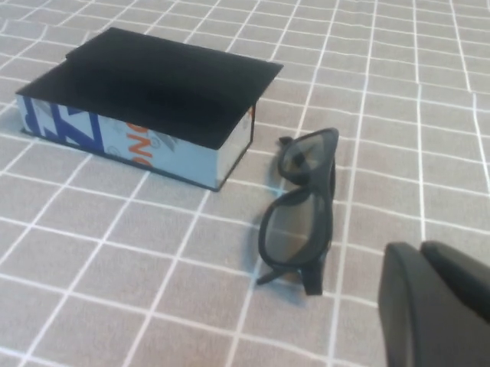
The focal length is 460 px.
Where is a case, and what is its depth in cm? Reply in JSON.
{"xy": [153, 85], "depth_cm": 36.3}
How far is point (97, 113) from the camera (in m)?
0.332
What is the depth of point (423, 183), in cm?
34.7
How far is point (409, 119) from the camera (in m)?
0.413
